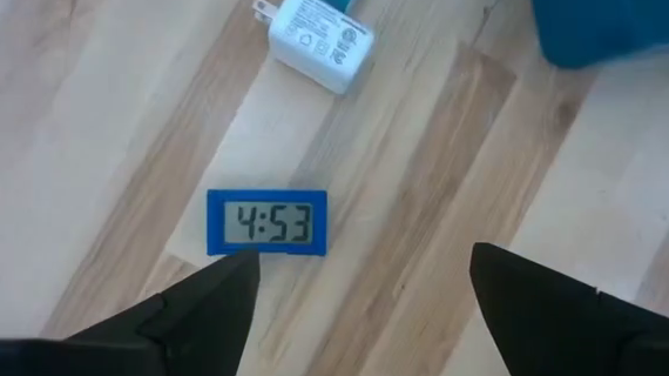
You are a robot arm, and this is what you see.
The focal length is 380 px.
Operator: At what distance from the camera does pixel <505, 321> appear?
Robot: 88 millimetres
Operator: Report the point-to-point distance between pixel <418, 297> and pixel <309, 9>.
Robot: 168 millimetres
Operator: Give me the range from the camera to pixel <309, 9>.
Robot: 180 millimetres
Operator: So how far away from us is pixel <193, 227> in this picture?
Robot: 214 millimetres
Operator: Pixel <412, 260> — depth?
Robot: 224 millimetres
